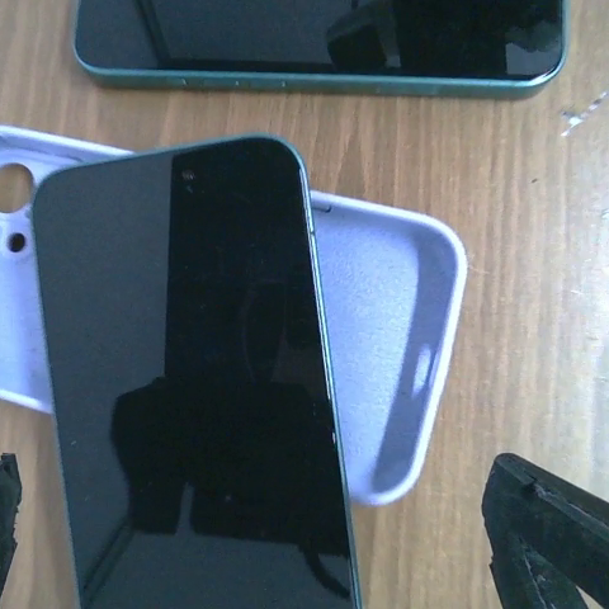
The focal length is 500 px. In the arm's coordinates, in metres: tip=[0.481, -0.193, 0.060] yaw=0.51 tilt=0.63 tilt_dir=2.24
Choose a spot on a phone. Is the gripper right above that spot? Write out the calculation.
Phone: at (179, 278)
Spot straight below the gripper: (259, 471)
Offset right in the picture ≈ -0.019 m
Offset up in the picture ≈ 0.046 m
Picture right, in the arm's axes = (cos(yaw), sin(yaw)) = (cos(0.51), sin(0.51)) = (0.873, 0.488)
Picture up, in the arm's axes = (-sin(yaw), cos(yaw)) = (-0.488, 0.873)
Move = offset right × picture right + offset up × picture up = -0.019 × (0.873, 0.488) + 0.046 × (-0.488, 0.873) = (-0.039, 0.031) m
Goal = tip + move = (0.481, -0.193) + (-0.039, 0.031) = (0.442, -0.162) m
Length of the move = √((-0.039)² + 0.031²) = 0.050 m
Lined up (within 0.02 m)? 0.050 ≥ 0.02, so no
